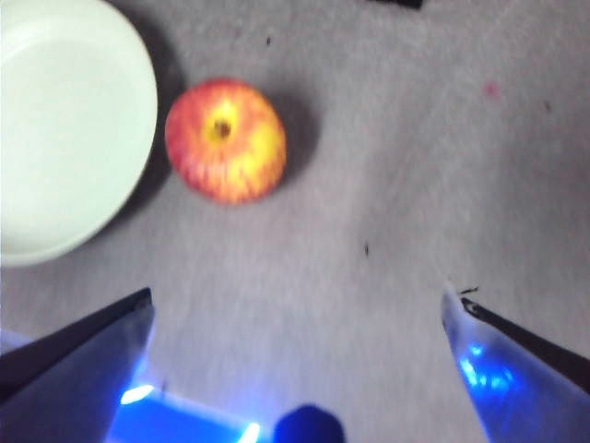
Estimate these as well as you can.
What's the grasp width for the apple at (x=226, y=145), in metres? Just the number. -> 0.066
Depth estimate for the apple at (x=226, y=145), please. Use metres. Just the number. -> 0.237
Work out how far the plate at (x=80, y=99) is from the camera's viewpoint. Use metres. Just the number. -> 0.320
